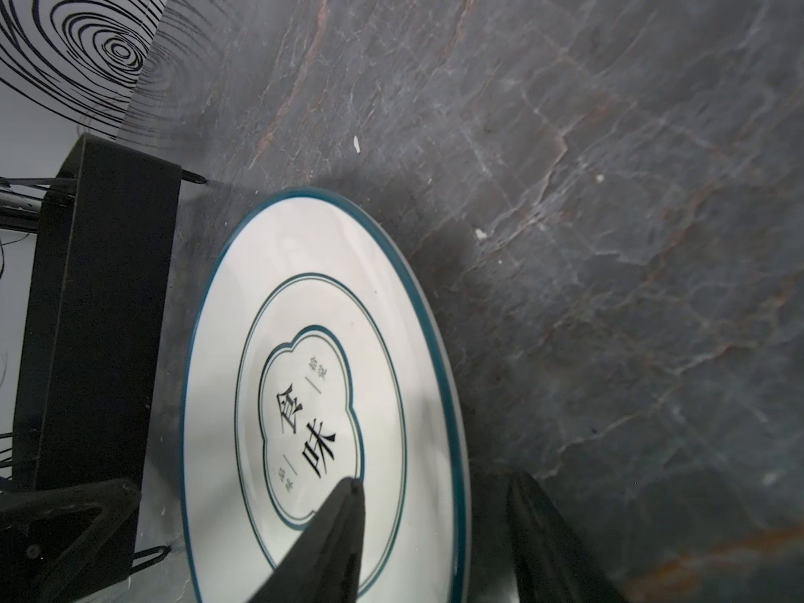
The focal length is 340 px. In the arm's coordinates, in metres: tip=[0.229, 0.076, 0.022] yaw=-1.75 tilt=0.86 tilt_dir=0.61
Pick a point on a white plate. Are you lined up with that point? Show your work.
White plate: at (320, 390)
Spot straight below the gripper: (442, 486)
Offset right in the image ~ -0.072 m
Offset up in the image ~ 0.018 m
Image right, in the arm's axes = (cos(yaw), sin(yaw)) = (cos(-1.75), sin(-1.75)) = (-0.178, -0.984)
Image up, in the arm's axes = (-sin(yaw), cos(yaw)) = (0.984, -0.178)
Move = offset right * image right + offset up * image up = -0.072 * (-0.178, -0.984) + 0.018 * (0.984, -0.178) = (0.031, 0.068) m
Target = tip + move = (0.229, 0.076) + (0.031, 0.068) = (0.260, 0.144) m
Length of the move = sqrt(0.031**2 + 0.068**2) = 0.075 m
Lined up (within 0.02 m)? 0.075 >= 0.02, so no
